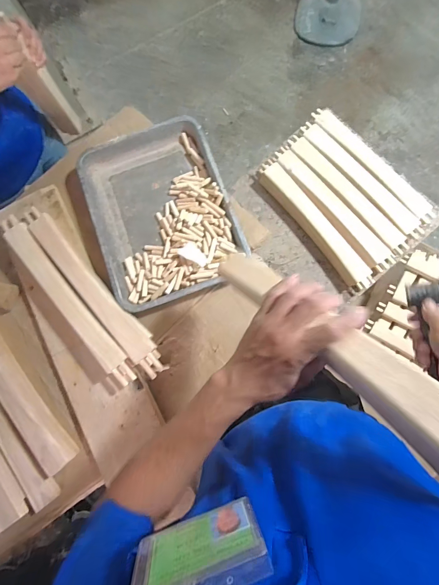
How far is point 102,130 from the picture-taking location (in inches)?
29.93

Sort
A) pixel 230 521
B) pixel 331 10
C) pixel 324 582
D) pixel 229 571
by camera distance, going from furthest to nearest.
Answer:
pixel 331 10 → pixel 230 521 → pixel 229 571 → pixel 324 582

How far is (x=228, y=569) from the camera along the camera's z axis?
0.21 m

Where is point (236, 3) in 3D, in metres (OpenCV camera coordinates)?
(0.091, -1.578, 1.653)

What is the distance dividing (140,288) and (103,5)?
198.3 centimetres

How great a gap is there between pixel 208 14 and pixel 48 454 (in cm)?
212.7

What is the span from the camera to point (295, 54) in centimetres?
160.9

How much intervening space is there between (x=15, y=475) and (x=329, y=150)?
101.8 centimetres

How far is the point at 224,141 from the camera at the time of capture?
1.59m

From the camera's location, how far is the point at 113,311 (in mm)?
602

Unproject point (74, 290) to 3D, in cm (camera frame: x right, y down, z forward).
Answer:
(-28.6, -0.5, 60.0)

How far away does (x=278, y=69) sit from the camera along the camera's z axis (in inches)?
62.91

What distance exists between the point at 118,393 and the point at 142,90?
164.2cm

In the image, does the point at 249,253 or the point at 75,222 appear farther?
the point at 75,222

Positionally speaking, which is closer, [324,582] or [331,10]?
[324,582]

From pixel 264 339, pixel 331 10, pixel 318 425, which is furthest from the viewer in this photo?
pixel 331 10

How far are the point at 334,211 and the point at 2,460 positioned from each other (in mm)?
927

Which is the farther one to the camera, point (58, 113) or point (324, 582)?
point (58, 113)

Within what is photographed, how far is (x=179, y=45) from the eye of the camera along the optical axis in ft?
5.41

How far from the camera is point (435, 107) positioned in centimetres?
151.6

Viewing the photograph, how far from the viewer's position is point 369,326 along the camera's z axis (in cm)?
104.4

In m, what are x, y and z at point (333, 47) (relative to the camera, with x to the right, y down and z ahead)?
(0.603, -1.302, 1.610)

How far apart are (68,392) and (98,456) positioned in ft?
0.47
